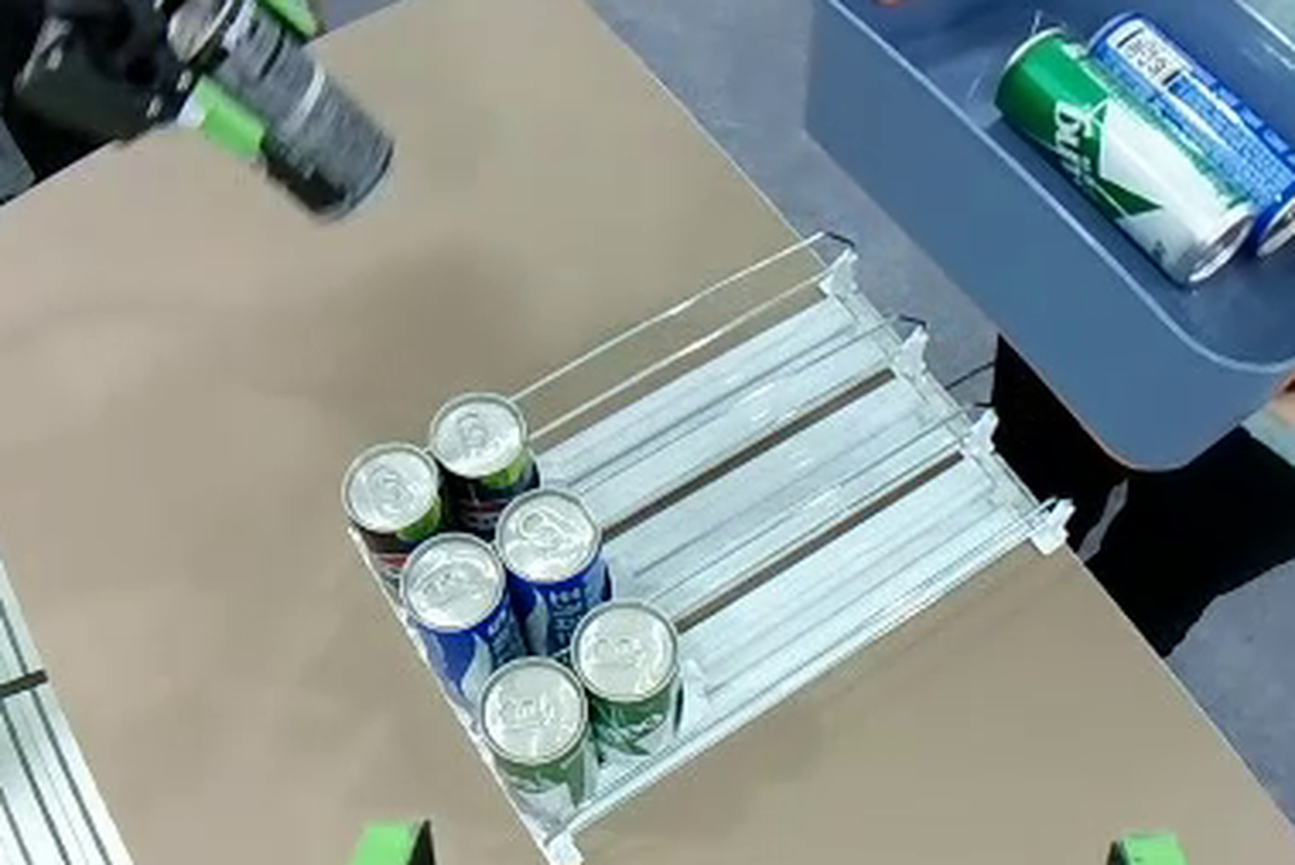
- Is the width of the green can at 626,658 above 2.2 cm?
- Yes.
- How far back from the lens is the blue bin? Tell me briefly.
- Approximately 49.6 cm.
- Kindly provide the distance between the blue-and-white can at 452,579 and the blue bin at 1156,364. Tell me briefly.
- 34.1 cm
